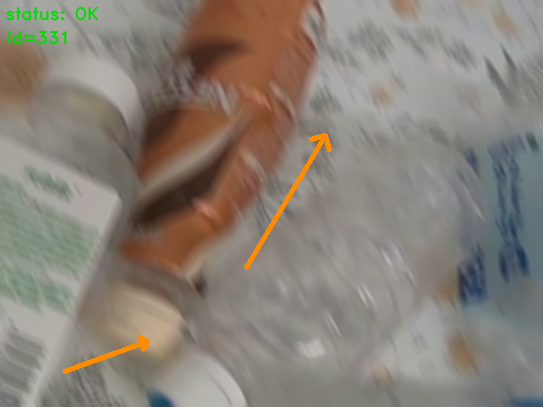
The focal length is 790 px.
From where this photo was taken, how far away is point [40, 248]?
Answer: 26.0 cm from the camera.
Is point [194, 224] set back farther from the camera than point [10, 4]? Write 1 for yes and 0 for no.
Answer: 0
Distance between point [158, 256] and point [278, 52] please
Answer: approx 9.6 cm
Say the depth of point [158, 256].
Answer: That's 28.4 cm.
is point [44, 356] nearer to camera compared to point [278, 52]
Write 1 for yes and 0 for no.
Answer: 1
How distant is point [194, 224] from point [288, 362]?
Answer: That's roughly 6.0 cm.
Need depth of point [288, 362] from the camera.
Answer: 27.7 cm, roughly.
